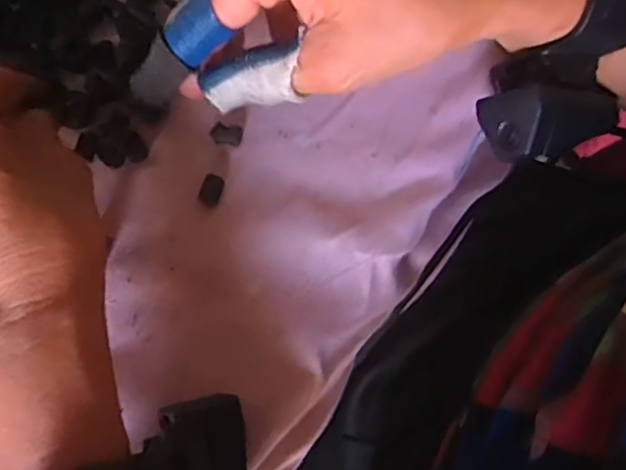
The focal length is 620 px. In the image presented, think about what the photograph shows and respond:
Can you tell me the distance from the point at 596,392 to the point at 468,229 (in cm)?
12.0

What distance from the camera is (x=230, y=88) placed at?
263mm

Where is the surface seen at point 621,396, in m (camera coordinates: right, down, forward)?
(0.118, 0.062, 0.239)

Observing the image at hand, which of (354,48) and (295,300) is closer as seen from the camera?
(354,48)

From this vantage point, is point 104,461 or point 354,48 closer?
point 104,461

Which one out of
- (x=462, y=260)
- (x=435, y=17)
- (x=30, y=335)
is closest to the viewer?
(x=30, y=335)

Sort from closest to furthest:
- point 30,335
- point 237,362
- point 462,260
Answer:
point 30,335
point 237,362
point 462,260

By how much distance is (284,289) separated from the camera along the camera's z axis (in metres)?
0.283

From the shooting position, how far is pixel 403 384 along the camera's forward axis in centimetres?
34.6

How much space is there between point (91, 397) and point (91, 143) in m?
0.138

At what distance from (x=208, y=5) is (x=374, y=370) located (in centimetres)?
21.1

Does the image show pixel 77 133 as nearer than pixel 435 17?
No

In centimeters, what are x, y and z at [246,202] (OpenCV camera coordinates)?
(-3.1, -1.5, 29.1)

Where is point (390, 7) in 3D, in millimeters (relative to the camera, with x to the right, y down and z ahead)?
(28, -84, 229)

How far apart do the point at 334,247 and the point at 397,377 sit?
0.104 meters

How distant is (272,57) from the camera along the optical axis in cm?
24.9

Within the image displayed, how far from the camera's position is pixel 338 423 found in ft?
1.115

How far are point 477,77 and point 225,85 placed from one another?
0.122 meters

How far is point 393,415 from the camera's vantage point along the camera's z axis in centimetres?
34.2

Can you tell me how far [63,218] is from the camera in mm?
221

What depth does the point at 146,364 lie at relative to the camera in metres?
0.275

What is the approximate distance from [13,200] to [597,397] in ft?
0.753

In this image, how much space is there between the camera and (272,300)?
28.2 cm
